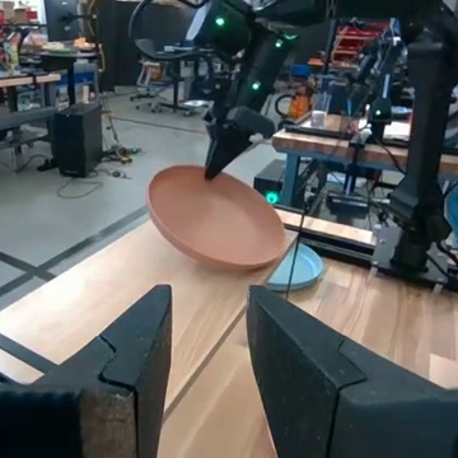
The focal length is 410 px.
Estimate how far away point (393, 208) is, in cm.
73.7
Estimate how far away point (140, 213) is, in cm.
317.7
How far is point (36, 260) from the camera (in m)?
2.487
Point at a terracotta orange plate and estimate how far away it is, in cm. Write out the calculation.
Position in the image: (215, 218)
Edge pixels: (147, 200), (285, 238)
Size in pixels = √((285 - 147)² + (238 - 200)²) = 143 px
Real size ≈ 19.8 cm
Depth = focal length × real size / size in pixels = 410 × 19.8 / 143 = 56.8 cm
